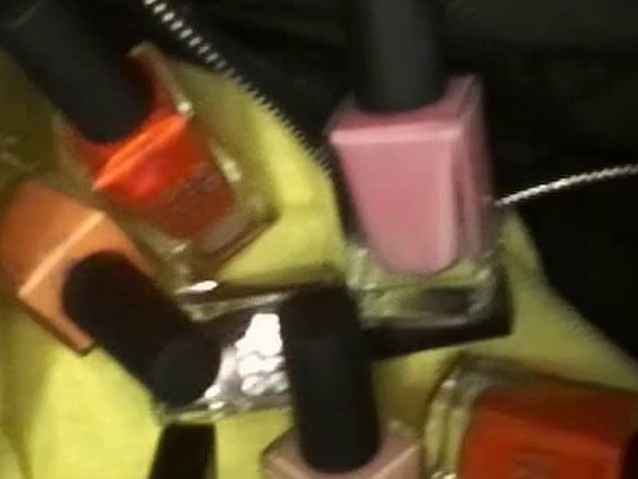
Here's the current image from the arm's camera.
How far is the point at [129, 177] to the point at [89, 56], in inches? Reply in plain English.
From the point at [129, 177] to the point at [89, 56] it is 1.1 inches.

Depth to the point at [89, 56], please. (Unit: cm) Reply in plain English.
The camera sees the point at [89, 56] at a depth of 21.4 centimeters.

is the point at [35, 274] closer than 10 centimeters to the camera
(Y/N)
N

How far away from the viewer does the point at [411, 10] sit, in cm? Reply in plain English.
The camera sees the point at [411, 10] at a depth of 21.0 centimeters.

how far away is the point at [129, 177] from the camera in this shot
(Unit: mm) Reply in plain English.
The distance from the camera to the point at [129, 177] is 232 millimeters.

